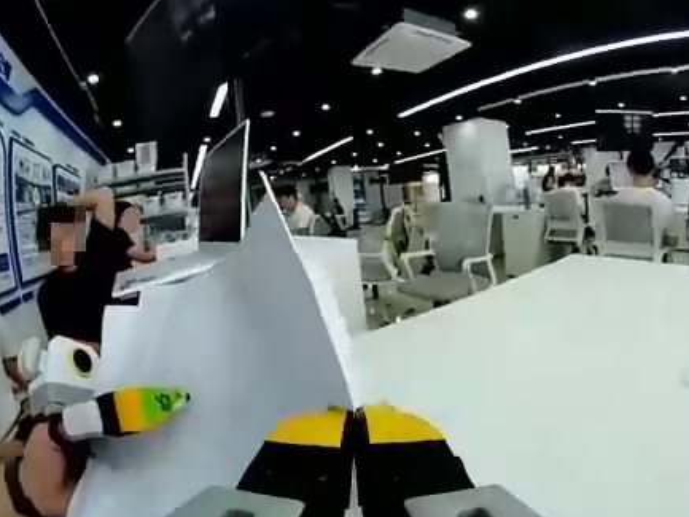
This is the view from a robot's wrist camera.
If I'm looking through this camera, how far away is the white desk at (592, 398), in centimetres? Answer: I'd estimate 24.5 centimetres.
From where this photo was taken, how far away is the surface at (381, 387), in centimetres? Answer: The depth is 36.5 centimetres.
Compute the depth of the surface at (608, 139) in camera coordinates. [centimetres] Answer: Somewhere near 193.1 centimetres.
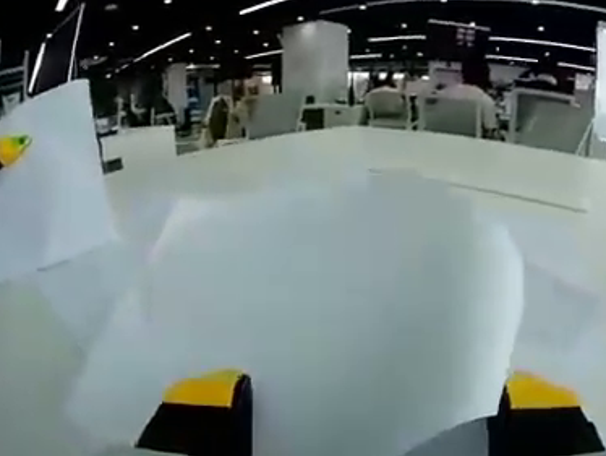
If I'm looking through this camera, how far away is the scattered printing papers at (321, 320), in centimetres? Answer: I'd estimate 16.0 centimetres.
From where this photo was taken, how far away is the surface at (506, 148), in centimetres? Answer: The depth is 70.7 centimetres.
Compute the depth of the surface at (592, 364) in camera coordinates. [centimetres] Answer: Somewhere near 10.0 centimetres.
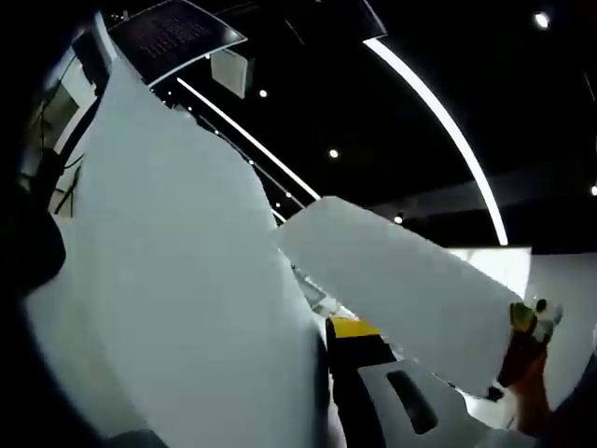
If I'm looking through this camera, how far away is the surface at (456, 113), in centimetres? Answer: I'd estimate 133.9 centimetres.
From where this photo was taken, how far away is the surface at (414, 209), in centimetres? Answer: The depth is 307.2 centimetres.
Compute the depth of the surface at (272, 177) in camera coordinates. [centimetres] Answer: Somewhere near 543.6 centimetres.
